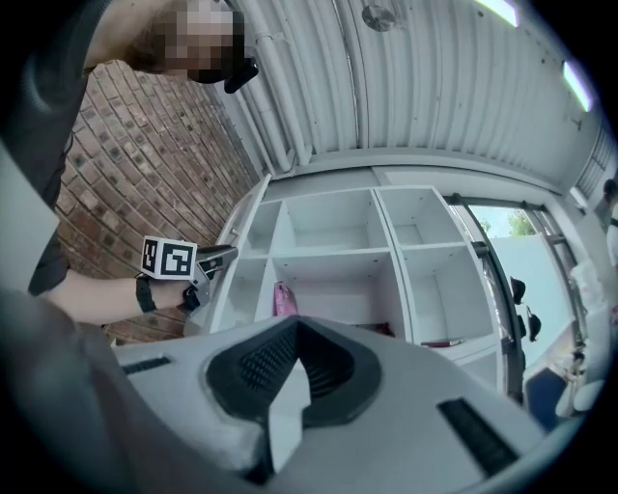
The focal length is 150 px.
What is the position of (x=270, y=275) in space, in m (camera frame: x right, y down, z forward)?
(-0.112, 0.097, 0.486)

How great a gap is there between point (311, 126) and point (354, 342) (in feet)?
5.073

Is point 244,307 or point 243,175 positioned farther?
point 243,175

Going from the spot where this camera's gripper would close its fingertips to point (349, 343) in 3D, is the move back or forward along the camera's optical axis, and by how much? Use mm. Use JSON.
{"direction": "back", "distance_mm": 39}

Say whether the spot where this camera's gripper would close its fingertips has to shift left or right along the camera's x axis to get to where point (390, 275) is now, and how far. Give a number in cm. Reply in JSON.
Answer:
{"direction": "right", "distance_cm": 27.1}

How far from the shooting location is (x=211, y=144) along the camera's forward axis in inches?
26.39

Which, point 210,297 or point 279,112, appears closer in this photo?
point 210,297

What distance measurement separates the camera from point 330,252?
1.478 ft

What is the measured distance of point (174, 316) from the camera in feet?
1.435

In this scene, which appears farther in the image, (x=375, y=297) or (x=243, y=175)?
(x=243, y=175)

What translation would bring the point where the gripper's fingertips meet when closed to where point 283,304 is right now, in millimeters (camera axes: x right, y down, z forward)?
(-59, 135, 351)

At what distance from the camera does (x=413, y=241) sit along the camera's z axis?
0.636 m

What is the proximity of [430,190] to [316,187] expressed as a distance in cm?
90.2

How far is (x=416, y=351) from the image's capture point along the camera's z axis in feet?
0.171

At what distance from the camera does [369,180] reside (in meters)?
1.141

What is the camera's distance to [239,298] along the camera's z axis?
657 millimetres

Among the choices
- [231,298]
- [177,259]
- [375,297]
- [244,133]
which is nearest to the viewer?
[177,259]

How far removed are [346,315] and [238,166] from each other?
3.753 ft

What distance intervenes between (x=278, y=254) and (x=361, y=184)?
3.352ft

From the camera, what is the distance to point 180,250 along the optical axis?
195mm

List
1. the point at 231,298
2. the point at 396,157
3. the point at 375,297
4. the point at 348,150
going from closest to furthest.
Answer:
1. the point at 375,297
2. the point at 231,298
3. the point at 396,157
4. the point at 348,150

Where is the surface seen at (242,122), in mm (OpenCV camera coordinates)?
(-496, -1023, 927)

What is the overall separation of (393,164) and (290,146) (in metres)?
1.012

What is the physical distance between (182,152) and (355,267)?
0.918 metres

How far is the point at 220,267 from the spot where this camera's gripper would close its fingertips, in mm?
249

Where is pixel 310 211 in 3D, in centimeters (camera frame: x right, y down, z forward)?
(3.4, -17.6, 71.4)

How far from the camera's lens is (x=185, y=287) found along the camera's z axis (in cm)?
22.9
